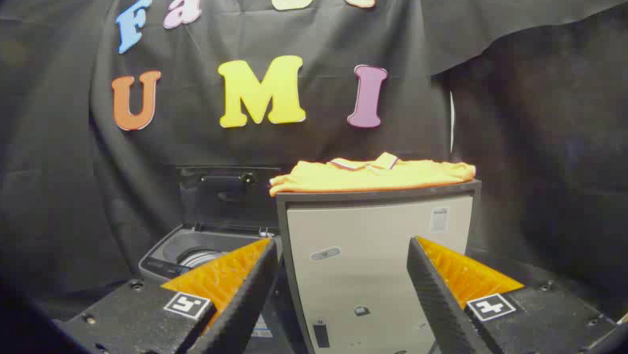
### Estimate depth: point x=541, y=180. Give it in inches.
It's 21 inches away.

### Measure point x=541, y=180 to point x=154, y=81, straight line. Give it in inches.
Approximately 63 inches.

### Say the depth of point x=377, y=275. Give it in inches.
About 18 inches.

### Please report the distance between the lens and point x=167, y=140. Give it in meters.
1.04 meters, roughly.

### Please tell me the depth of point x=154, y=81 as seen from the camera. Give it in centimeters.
Close to 96 centimeters.

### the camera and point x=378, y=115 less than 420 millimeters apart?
No

